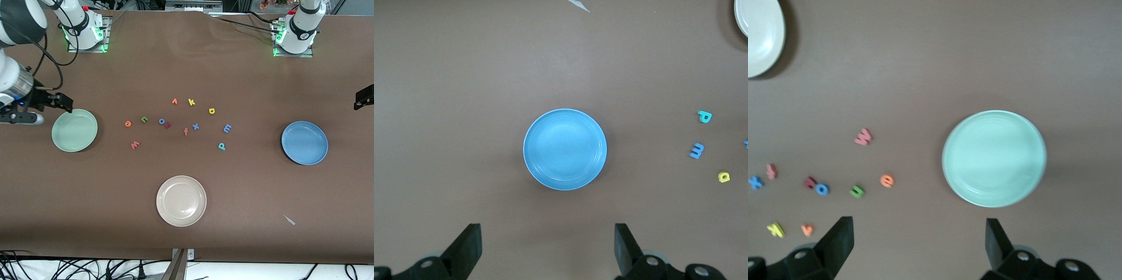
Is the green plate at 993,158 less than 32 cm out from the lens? No.
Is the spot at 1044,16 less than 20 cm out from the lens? No.
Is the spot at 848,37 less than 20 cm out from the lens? No.
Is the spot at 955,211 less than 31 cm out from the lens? No.
